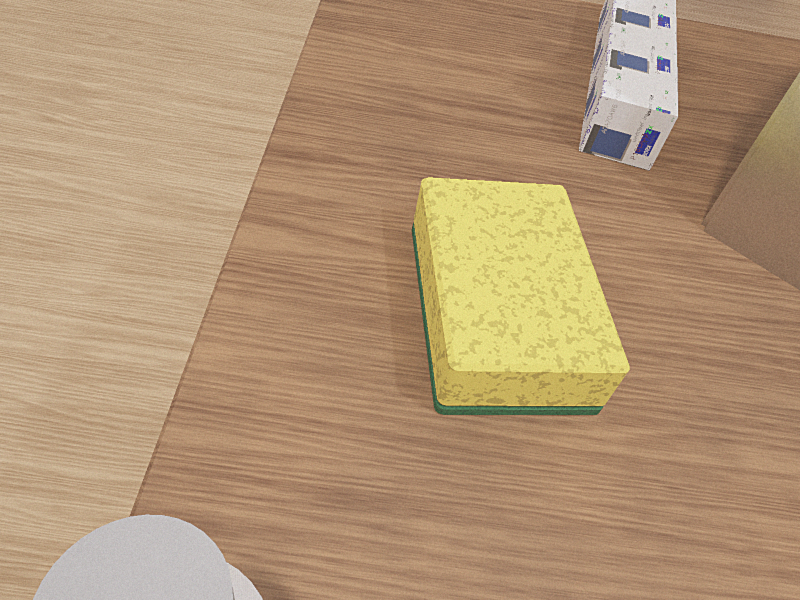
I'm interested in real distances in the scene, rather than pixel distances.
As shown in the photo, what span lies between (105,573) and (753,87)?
51.5 centimetres

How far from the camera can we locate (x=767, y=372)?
0.299m

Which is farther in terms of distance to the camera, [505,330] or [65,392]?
[65,392]

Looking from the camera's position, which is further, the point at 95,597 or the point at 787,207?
the point at 787,207

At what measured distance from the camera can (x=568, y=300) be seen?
26.5 cm

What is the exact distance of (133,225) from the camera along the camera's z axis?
1224mm

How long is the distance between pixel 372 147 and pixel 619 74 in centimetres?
14.9

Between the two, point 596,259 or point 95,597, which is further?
point 596,259

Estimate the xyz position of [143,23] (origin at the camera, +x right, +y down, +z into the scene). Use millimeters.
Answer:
(-652, -703, 1682)

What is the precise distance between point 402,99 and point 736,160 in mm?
210

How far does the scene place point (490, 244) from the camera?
28.0 cm

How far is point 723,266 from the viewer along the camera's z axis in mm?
343

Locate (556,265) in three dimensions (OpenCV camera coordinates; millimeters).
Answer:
(66, -14, 277)

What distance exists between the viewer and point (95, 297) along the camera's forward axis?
110.6 cm

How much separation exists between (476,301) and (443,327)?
0.019 m

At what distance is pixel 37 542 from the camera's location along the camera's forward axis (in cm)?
84.4

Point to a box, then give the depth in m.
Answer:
(632, 82), 0.377 m

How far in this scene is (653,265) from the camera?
336mm
